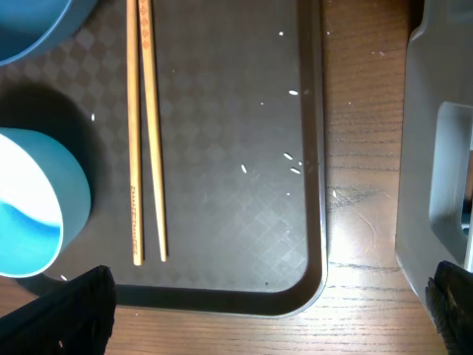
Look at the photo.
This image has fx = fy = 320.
the light-blue bowl at (8, 30) horizontal side vs hand: left
tool-frame up/down offset to the light-blue bowl at (8, 30): up: 7 centimetres
TCP to the light-blue bowl at (8, 30) along tool axis: 18 centimetres
